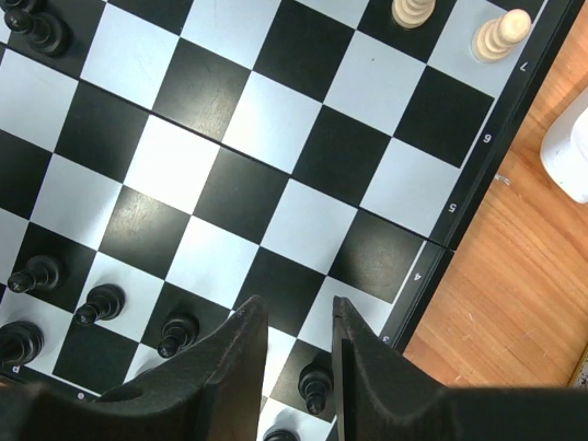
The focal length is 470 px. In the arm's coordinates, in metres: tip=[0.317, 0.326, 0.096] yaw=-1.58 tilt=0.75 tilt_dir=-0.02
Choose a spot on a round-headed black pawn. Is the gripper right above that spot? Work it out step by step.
Round-headed black pawn: pixel (181, 326)
Where the gripper would land: (303, 276)
Error right in the image ~ -0.052 m
Error up in the image ~ -0.020 m
Image right, in the arm's axes = (cos(yaw), sin(yaw)) = (cos(-1.58), sin(-1.58)) = (-0.009, -1.000)
Image up, in the arm's axes = (-sin(yaw), cos(yaw)) = (1.000, -0.009)
Move = error right * image right + error up * image up = -0.052 * (-0.009, -1.000) + (-0.020) * (1.000, -0.009) = (-0.020, 0.052) m
Target = tip + move = (0.317, 0.326) + (-0.020, 0.052) = (0.297, 0.378) m
Length of the move = sqrt((-0.020)**2 + 0.052**2) = 0.056 m
Lined up (within 0.02 m)? 0.056 >= 0.02, so no
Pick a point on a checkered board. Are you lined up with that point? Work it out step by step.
Checkered board: pixel (252, 144)
Where the gripper would land: (303, 276)
Error right in the image ~ -0.021 m
Error up in the image ~ 0.056 m
Image right, in the arm's axes = (cos(yaw), sin(yaw)) = (cos(-1.58), sin(-1.58)) = (-0.009, -1.000)
Image up, in the arm's axes = (-sin(yaw), cos(yaw)) = (1.000, -0.009)
Move = error right * image right + error up * image up = -0.021 * (-0.009, -1.000) + 0.056 * (1.000, -0.009) = (0.056, 0.020) m
Target = tip + move = (0.317, 0.326) + (0.056, 0.020) = (0.373, 0.346) m
Length of the move = sqrt(0.056**2 + 0.020**2) = 0.059 m
Lined up (within 0.02 m)? 0.059 >= 0.02, so no
